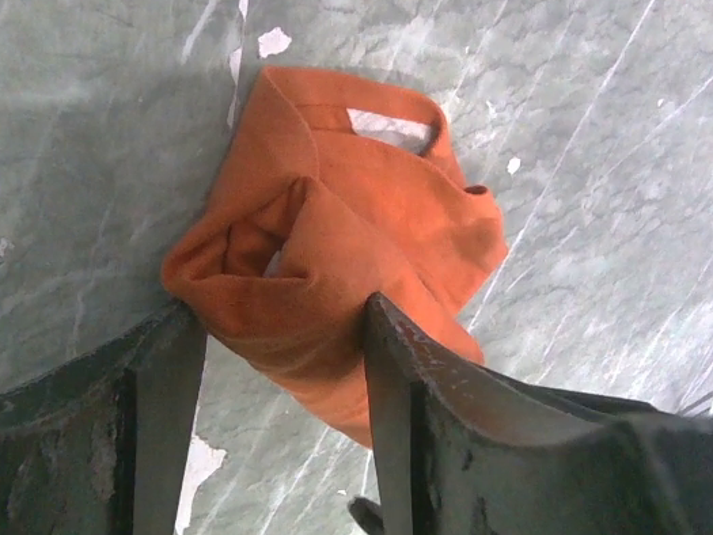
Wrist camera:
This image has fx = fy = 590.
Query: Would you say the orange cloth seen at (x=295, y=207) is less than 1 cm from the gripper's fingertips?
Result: no
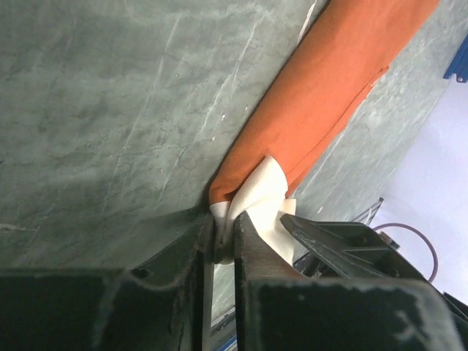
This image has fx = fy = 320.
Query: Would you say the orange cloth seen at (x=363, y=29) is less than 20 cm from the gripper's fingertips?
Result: yes
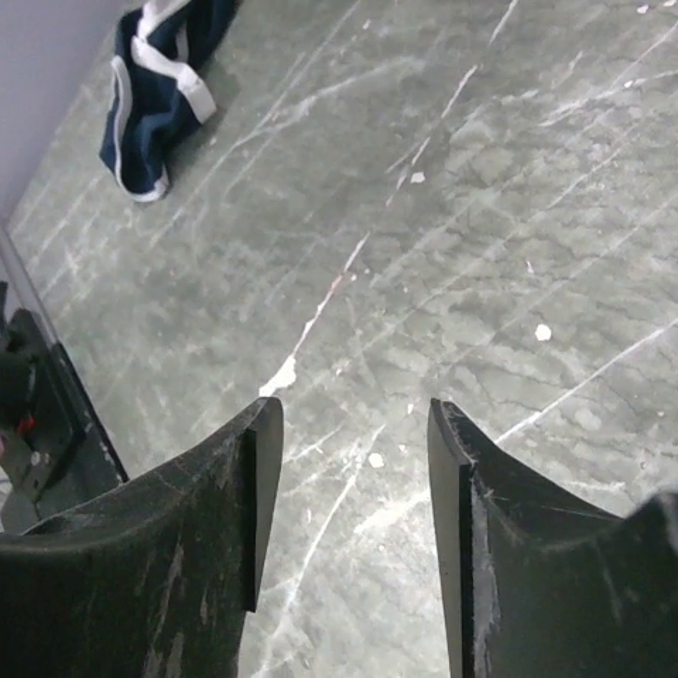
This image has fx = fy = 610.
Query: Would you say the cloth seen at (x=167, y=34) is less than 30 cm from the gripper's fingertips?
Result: no
